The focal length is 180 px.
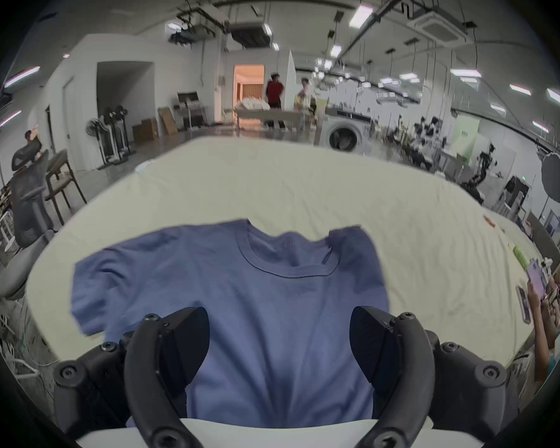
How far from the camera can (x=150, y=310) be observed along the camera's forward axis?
173mm

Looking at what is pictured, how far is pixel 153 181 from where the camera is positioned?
43.5cm

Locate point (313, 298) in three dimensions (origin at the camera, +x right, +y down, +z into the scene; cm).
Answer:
(4.4, 9.7, 21.8)

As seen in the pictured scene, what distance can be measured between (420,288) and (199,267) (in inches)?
14.37

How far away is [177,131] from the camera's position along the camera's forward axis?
14.168ft

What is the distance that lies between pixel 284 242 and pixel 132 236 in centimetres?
28.6

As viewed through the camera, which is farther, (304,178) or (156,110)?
(156,110)

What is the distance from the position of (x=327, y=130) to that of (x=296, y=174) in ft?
5.72

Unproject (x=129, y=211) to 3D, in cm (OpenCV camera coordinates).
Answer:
(-34.7, -3.1, 31.8)

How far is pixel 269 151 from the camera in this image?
71.4 cm

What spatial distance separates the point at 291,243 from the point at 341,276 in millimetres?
92

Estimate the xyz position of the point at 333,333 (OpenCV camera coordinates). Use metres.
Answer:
(0.065, 0.131, 0.183)

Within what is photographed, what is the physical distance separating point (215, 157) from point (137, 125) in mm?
5561

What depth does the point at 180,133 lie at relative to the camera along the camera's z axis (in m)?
3.97

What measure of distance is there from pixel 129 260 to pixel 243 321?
0.21 metres

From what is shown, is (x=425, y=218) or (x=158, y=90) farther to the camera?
(x=158, y=90)

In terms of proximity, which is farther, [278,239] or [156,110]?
[156,110]

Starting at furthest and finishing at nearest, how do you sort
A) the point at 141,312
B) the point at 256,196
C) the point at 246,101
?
1. the point at 246,101
2. the point at 256,196
3. the point at 141,312

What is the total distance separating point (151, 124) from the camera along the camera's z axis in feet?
11.88

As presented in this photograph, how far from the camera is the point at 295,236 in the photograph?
0.956 ft

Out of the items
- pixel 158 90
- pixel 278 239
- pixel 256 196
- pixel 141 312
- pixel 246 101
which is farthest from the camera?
pixel 158 90

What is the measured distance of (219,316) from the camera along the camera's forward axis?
0.605 ft

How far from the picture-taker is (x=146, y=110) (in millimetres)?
3518
